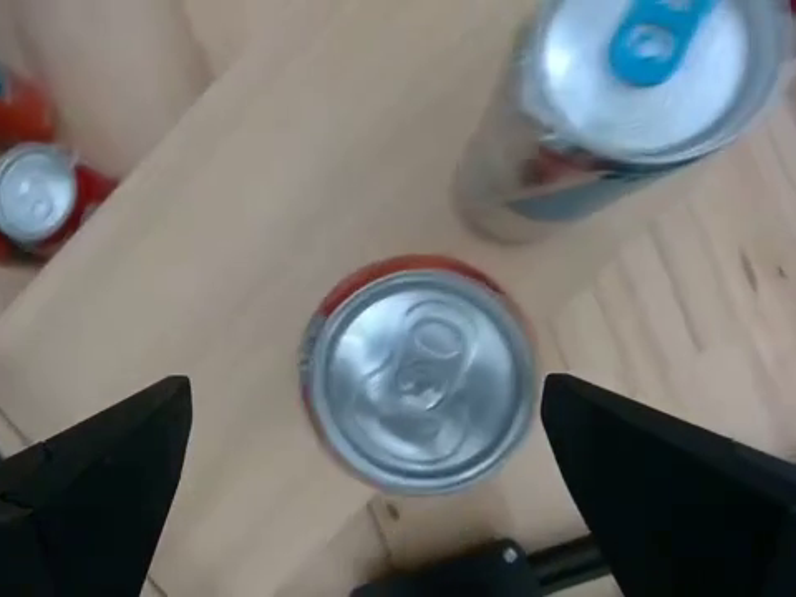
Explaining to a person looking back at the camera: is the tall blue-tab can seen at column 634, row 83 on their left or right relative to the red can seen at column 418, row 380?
left
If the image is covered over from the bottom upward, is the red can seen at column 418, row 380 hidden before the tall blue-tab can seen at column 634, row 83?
yes
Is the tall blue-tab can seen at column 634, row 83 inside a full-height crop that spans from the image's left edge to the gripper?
no
